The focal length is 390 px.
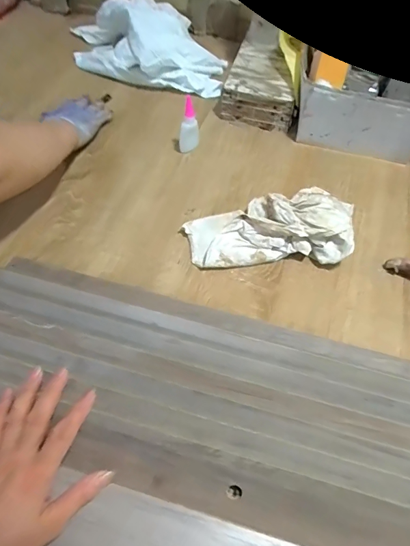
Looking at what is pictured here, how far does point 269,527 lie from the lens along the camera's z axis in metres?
0.366

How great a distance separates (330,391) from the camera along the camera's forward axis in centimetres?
40.5

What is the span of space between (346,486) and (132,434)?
20.3cm

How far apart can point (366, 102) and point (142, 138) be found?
0.387 m

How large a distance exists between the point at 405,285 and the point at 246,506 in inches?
14.44

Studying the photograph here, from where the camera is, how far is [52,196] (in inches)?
24.61

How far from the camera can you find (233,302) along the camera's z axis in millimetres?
520

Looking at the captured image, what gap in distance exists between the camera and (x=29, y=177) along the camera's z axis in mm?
516

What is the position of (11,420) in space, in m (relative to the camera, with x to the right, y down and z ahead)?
(-0.179, 0.137, 0.369)

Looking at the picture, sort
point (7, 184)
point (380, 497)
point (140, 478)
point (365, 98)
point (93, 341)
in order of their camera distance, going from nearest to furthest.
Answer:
point (380, 497) < point (140, 478) < point (93, 341) < point (7, 184) < point (365, 98)

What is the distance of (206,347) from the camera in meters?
0.427

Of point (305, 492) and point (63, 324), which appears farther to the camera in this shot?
point (63, 324)

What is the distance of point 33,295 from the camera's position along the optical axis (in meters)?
0.451

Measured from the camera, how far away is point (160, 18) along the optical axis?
0.772 m

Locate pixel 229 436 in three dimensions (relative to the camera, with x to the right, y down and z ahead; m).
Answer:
(0.024, 0.156, 0.370)

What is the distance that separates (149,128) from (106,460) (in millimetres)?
565

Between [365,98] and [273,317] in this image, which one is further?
[365,98]

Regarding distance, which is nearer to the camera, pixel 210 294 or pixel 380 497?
pixel 380 497

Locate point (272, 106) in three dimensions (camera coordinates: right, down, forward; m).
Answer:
(0.126, -0.308, 0.703)

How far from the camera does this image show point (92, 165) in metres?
0.665

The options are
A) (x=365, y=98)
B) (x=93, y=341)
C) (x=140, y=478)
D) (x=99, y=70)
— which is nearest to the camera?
(x=140, y=478)

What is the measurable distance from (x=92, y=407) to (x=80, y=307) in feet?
0.382

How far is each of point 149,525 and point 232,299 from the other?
269mm
